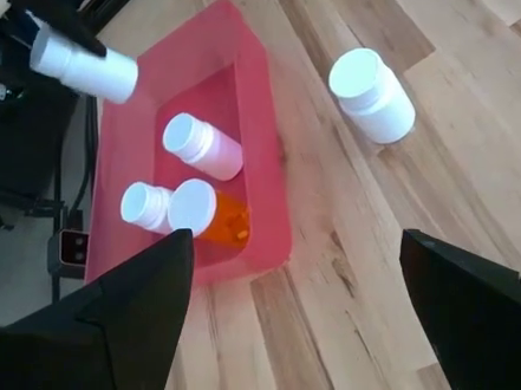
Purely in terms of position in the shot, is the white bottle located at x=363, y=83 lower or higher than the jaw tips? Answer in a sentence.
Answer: The white bottle located at x=363, y=83 is higher in the shot.
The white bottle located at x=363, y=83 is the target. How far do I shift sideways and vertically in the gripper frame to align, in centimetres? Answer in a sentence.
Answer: The in-plane displacement from the gripper axis to the white bottle located at x=363, y=83 amounts to 4.9 cm right and 2.7 cm up.
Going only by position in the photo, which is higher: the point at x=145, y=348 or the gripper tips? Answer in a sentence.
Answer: The gripper tips are higher in the photo.
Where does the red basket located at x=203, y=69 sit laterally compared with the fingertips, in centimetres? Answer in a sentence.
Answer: Taken left-right from the claw, the red basket located at x=203, y=69 is located 8.2 cm left.
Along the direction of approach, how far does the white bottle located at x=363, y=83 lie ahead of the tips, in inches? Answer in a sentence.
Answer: Ignoring sideways offset, the white bottle located at x=363, y=83 is ahead of the fingertips along the tool axis by 5.8 in.
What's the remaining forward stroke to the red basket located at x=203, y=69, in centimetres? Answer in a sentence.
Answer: In the pointing direction, the distance still to close between the jaws and the red basket located at x=203, y=69 is 35.4 cm.
